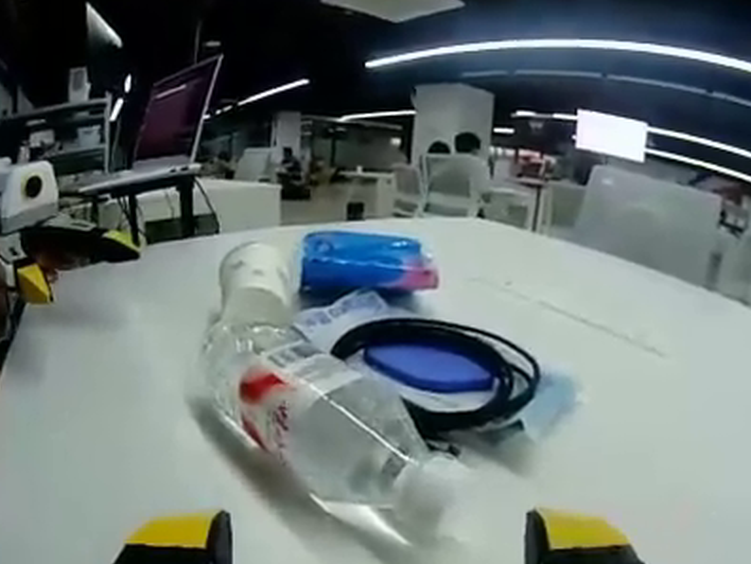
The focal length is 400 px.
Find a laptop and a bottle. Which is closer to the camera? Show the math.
Laptop: at (169, 137), depth ≈ 72.0 cm
Bottle: at (337, 424), depth ≈ 16.3 cm
Compare the depths: 16.3 < 72.0
Closer: bottle
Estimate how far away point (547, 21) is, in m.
2.693
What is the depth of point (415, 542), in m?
0.161
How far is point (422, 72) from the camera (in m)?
4.591
